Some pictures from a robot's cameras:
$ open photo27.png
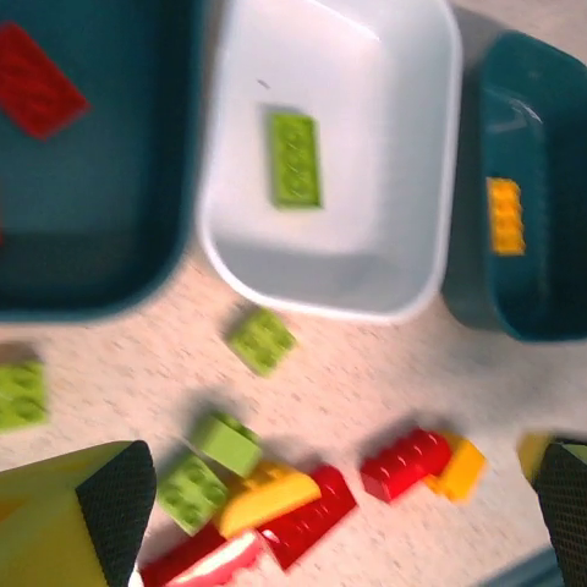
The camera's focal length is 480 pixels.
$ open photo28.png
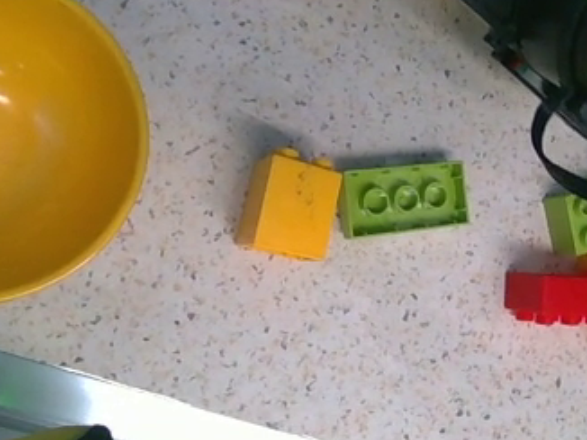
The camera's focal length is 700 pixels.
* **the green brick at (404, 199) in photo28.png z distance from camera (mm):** 337
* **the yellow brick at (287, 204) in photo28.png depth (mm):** 289
